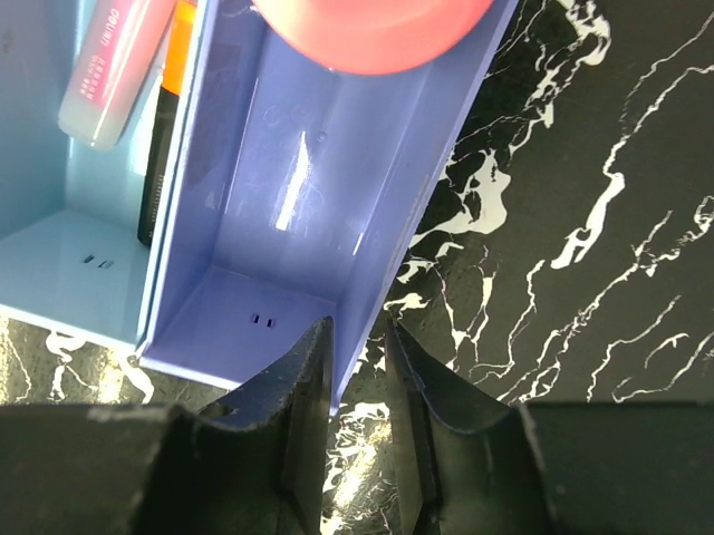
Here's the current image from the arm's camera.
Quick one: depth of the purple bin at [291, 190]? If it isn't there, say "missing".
0.201m
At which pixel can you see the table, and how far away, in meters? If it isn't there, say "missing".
[580, 223], 0.208m
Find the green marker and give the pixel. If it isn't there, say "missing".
missing
